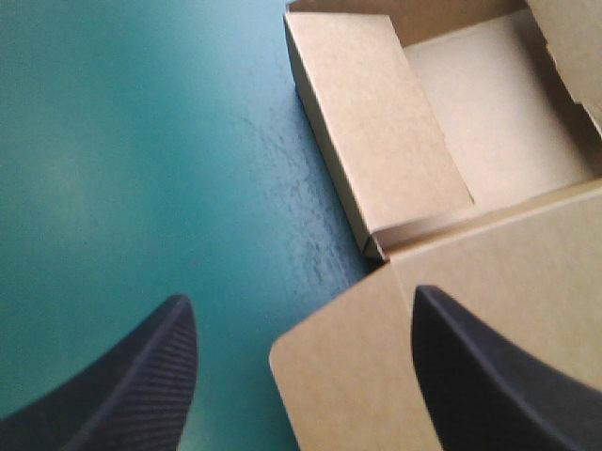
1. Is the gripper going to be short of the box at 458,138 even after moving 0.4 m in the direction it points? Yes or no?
No.
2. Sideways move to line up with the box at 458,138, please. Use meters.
Right 0.145 m.
